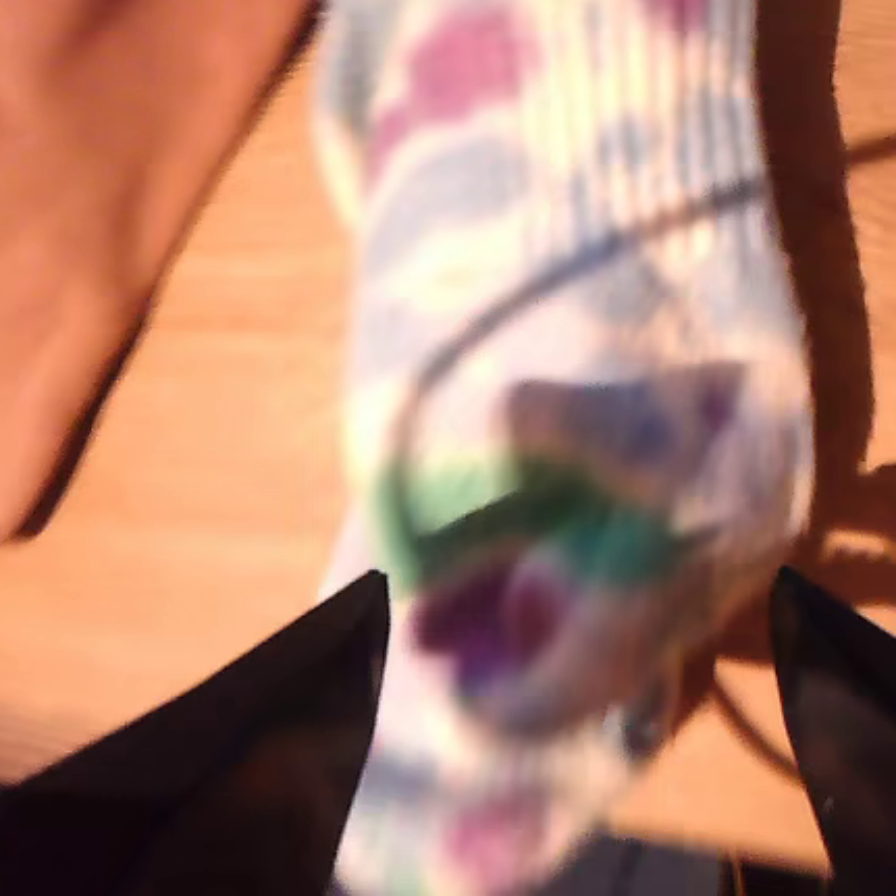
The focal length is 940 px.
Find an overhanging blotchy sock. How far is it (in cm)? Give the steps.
Position in the image: (576, 314)
Opposite edges: (348, 398), (805, 384)
Size in the image = √((805 − 348)² + (398 − 384)²) = 457 px
Actual size ≈ 7.0 cm
Depth = focal length × actual size / size in the image = 940 × 7.0 / 457 = 14.4 cm
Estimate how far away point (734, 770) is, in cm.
17.9
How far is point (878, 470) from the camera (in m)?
0.166
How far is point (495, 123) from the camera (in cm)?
13.2
